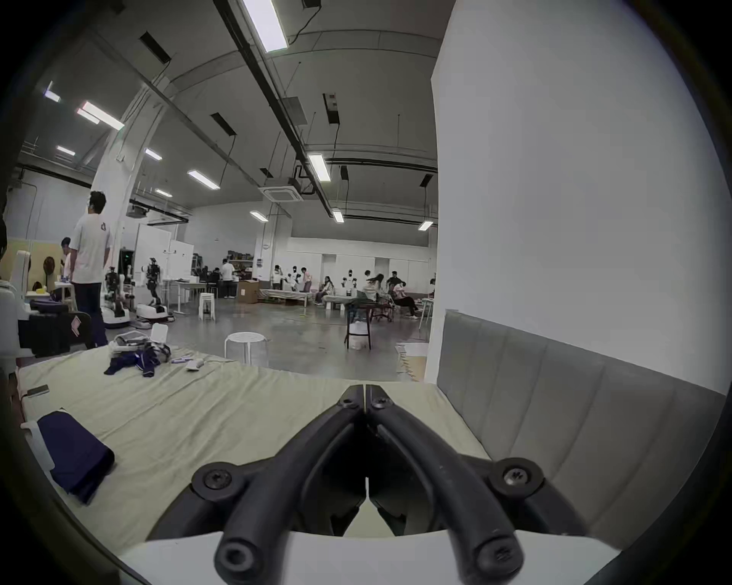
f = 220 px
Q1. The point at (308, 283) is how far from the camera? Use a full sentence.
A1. In camera coordinates, the point at (308, 283) has a depth of 859 cm.

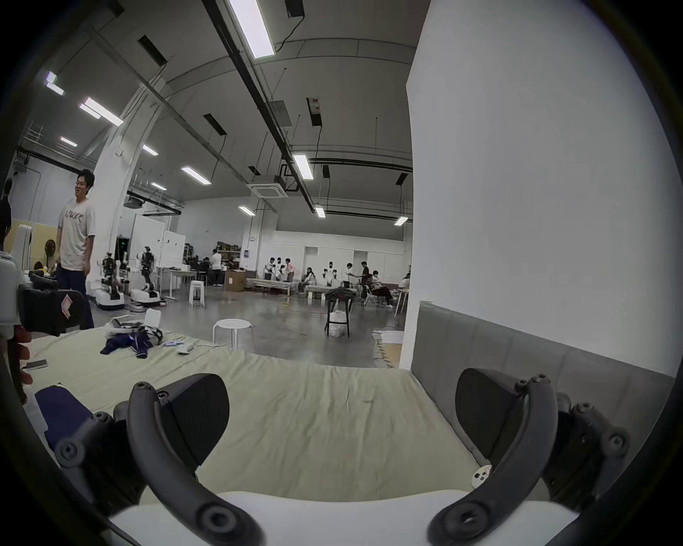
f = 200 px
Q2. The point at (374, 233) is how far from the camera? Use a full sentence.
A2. In camera coordinates, the point at (374, 233) has a depth of 892 cm.

